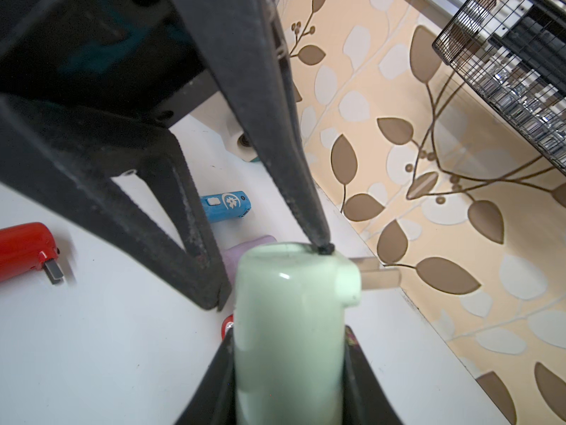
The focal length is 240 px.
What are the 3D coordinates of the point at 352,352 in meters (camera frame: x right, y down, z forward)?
(0.023, 0.043, 0.079)

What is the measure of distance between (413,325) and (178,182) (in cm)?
52.9

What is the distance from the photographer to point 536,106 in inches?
10.91

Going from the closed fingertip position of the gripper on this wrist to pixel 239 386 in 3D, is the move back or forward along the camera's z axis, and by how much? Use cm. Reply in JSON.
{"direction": "back", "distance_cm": 2.3}

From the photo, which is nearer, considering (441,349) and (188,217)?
(188,217)

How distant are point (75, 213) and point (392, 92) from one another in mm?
582

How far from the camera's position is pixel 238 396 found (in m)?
0.074

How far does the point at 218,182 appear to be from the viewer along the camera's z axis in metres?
0.422

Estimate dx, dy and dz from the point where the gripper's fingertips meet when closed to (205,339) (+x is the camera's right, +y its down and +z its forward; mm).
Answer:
(-85, 76, 160)

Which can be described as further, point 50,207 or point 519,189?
point 519,189

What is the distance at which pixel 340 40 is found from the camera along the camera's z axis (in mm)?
554

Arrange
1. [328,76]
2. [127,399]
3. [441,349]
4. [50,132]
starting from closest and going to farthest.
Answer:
[50,132]
[127,399]
[441,349]
[328,76]

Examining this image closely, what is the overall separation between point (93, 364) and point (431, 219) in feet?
1.868

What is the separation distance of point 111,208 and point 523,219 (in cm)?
59.1

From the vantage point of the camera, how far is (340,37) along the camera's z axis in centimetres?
55.4

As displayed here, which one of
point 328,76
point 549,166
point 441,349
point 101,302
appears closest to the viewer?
point 101,302

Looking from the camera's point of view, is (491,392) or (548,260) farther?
(491,392)

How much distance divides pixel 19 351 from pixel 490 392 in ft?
2.450

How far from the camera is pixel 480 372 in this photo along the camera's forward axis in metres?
0.497

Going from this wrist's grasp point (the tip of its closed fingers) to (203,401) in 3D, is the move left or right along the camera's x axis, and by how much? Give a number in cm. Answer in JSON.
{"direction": "left", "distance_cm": 2.4}

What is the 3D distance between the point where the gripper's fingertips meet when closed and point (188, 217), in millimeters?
63

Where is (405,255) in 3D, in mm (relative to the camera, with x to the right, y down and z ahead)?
(284, 91, 547)

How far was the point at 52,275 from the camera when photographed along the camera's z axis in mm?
213

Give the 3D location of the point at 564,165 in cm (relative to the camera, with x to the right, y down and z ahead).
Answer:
(33.3, -5.2, 27.1)

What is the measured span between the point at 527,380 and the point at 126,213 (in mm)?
713

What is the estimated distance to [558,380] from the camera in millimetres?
426

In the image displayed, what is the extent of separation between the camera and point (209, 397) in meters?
0.066
